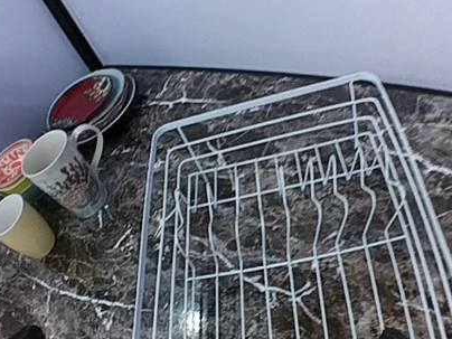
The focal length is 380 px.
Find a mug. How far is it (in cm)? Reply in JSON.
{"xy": [54, 162], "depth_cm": 53.1}
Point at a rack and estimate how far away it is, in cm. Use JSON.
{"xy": [292, 243], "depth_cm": 47.3}
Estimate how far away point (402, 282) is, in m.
0.386
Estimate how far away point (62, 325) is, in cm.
50.9
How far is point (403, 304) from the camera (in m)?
0.370
